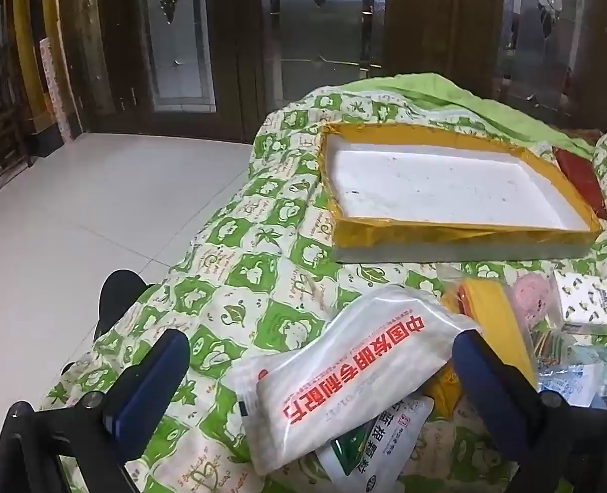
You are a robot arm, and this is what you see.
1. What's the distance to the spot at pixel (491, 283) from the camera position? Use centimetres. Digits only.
18
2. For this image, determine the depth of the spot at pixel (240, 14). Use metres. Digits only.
1.05
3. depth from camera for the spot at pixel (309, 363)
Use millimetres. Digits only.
140
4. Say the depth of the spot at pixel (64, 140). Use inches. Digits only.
71
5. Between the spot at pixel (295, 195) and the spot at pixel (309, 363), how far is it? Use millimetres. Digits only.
197
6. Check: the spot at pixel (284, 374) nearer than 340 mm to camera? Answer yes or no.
Yes.
